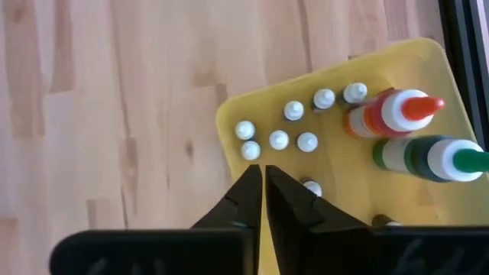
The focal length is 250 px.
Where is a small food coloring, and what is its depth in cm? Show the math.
Pixel: (279, 140)
Endpoints: (269, 140), (289, 140)
Size in pixels = 289 - 269 = 20 px
True size ≈ 1.8 cm
Depth = focal length · true size / size in pixels = 250 · 1.8 / 20 = 22.5 cm
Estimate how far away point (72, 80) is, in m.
0.291
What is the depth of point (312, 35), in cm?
26.6
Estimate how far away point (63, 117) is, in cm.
29.0
